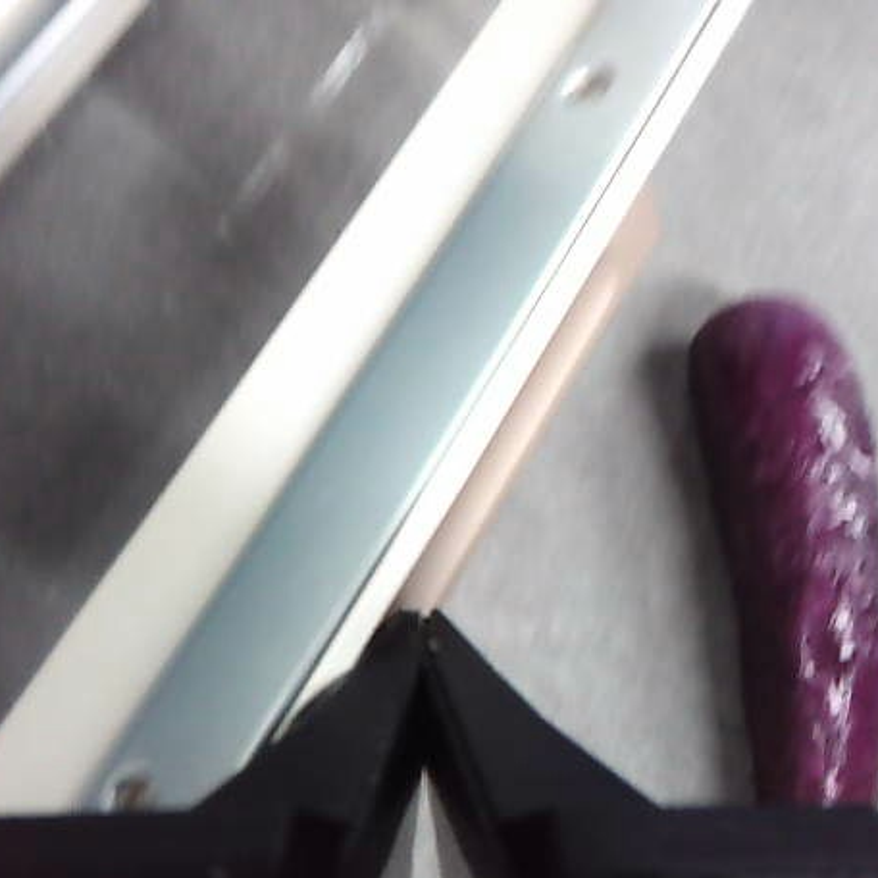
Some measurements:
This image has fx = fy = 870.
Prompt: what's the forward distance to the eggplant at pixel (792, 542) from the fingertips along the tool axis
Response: 0.096 meters in the pointing direction.

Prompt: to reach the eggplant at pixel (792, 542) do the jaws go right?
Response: Yes

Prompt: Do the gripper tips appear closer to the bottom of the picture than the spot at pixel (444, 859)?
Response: No.

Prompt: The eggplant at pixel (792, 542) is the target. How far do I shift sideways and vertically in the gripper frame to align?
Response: The gripper should go 0.093 meters to the right and 0.025 meters down.

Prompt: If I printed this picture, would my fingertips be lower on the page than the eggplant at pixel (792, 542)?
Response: Yes.

